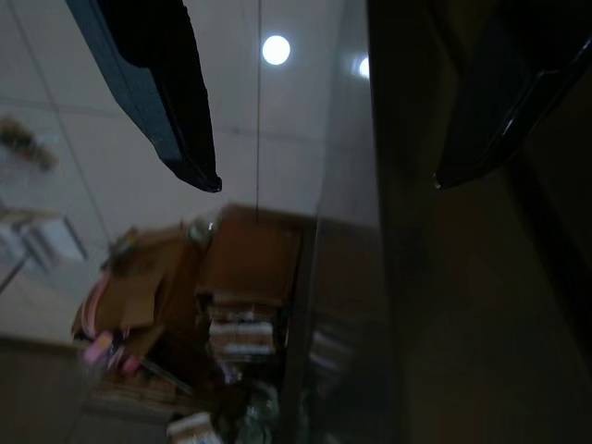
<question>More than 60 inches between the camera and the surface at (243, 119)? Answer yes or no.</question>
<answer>no</answer>
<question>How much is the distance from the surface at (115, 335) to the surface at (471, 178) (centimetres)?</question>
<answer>112.4 centimetres</answer>
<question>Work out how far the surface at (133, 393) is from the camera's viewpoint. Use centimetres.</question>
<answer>111.3 centimetres</answer>
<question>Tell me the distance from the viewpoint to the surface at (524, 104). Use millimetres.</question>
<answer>74 millimetres</answer>
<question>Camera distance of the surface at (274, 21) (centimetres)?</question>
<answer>80.3 centimetres</answer>
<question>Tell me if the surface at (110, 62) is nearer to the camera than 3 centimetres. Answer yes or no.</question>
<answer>no</answer>
